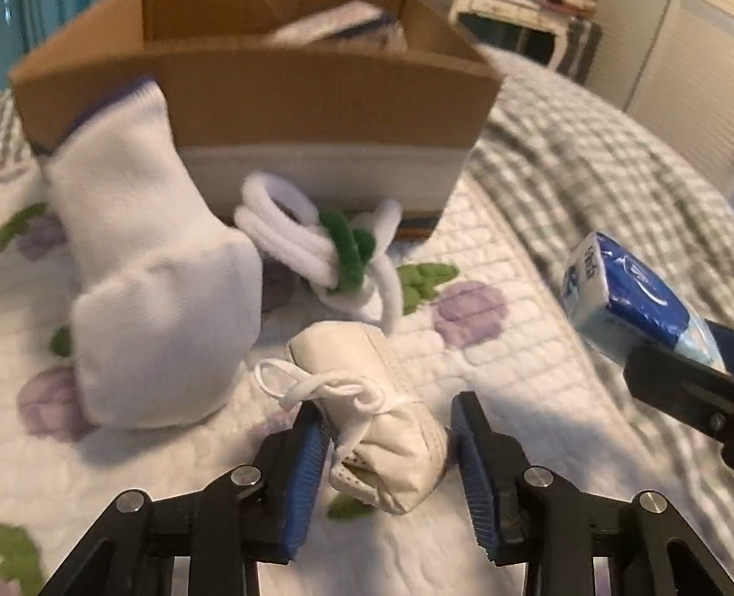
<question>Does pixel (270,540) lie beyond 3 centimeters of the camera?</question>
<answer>Yes.</answer>
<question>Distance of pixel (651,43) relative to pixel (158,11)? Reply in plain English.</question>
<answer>A straight line from pixel (158,11) to pixel (651,43) would be 238.7 centimeters long.</answer>
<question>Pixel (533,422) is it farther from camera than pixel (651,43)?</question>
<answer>No.</answer>
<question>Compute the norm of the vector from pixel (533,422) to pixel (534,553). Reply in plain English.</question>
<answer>The straight-line distance between pixel (533,422) and pixel (534,553) is 11.9 centimeters.</answer>
